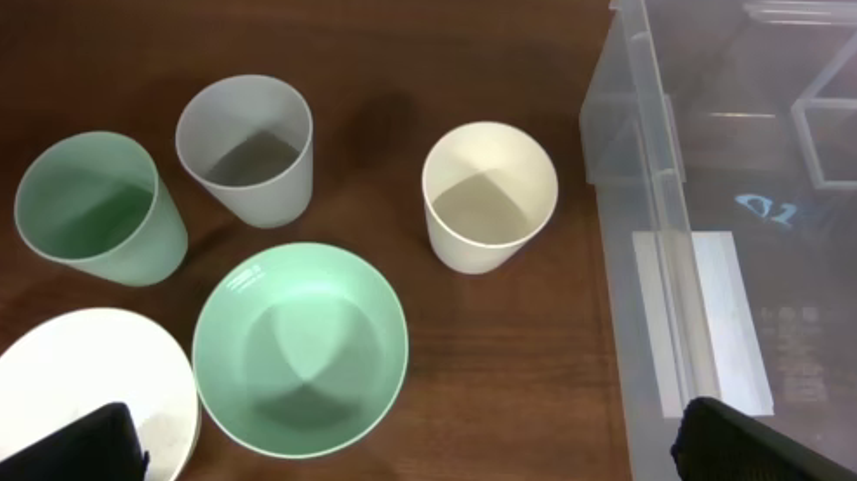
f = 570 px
The white plate located at (98, 358) doesn't move. Which way, right or left, does the grey cup located at (245, 124) need to travel in the image to reach it?
Answer:
left
Judging by the image, which way, down or up, should the grey cup located at (245, 124) go to reach the white plate located at (98, 358)?
Answer:
down
In the wrist camera image, does the green cup located at (98, 221) need to be moved right or left to be at the grey cup located at (245, 124)?
Answer:
right
With the green cup located at (98, 221) as the fixed target, is the white plate located at (98, 358) moved down or up in the image?
Answer:
up
